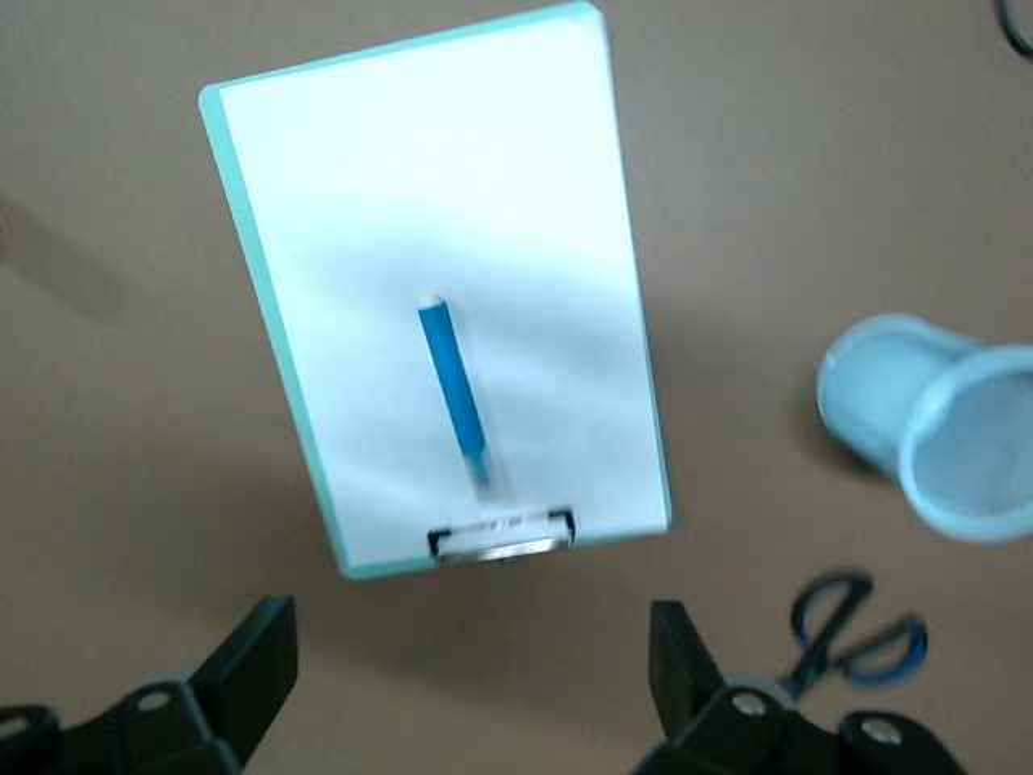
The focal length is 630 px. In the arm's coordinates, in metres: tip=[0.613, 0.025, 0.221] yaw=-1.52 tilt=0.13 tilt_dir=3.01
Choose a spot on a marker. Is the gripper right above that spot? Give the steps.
Marker: pixel (436, 318)
Spot straight below the gripper: (507, 397)
Error right in the picture ≈ -0.039 m
Error up in the picture ≈ 0.051 m
Picture right, in the arm's axes = (cos(yaw), sin(yaw)) = (cos(-1.52), sin(-1.52)) = (0.051, -0.999)
Picture up, in the arm's axes = (-sin(yaw), cos(yaw)) = (0.999, 0.051)
Move = error right × picture right + error up × picture up = -0.039 × (0.051, -0.999) + 0.051 × (0.999, 0.051) = (0.049, 0.042) m
Goal = tip + move = (0.613, 0.025) + (0.049, 0.042) = (0.662, 0.067) m
Length of the move = √(0.049² + 0.042²) = 0.065 m
Lined up (within 0.02 m)? 0.065 ≥ 0.02, so no
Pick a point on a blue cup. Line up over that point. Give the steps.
Blue cup: pixel (927, 402)
Spot straight below the gripper: (507, 397)
Error right in the picture ≈ 0.192 m
Error up in the picture ≈ 0.022 m
Picture right, in the arm's axes = (cos(yaw), sin(yaw)) = (cos(-1.52), sin(-1.52)) = (0.051, -0.999)
Picture up, in the arm's axes = (-sin(yaw), cos(yaw)) = (0.999, 0.051)
Move = error right × picture right + error up × picture up = 0.192 × (0.051, -0.999) + 0.022 × (0.999, 0.051) = (0.032, -0.191) m
Goal = tip + move = (0.613, 0.025) + (0.032, -0.191) = (0.645, -0.166) m
Length of the move = √(0.032² + (-0.191)²) = 0.194 m
Already lined up (within 0.02 m)? 0.194 ≥ 0.02, so no
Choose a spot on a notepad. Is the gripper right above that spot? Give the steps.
Notepad: pixel (443, 165)
Spot straight below the gripper: (507, 397)
Error right in the picture ≈ -0.033 m
Error up in the picture ≈ 0.136 m
Picture right, in the arm's axes = (cos(yaw), sin(yaw)) = (cos(-1.52), sin(-1.52)) = (0.051, -0.999)
Picture up, in the arm's axes = (-sin(yaw), cos(yaw)) = (0.999, 0.051)
Move = error right × picture right + error up × picture up = -0.033 × (0.051, -0.999) + 0.136 × (0.999, 0.051) = (0.134, 0.040) m
Goal = tip + move = (0.613, 0.025) + (0.134, 0.040) = (0.747, 0.065) m
Length of the move = √(0.134² + 0.040²) = 0.140 m
Lined up (within 0.02 m)? 0.140 ≥ 0.02, so no
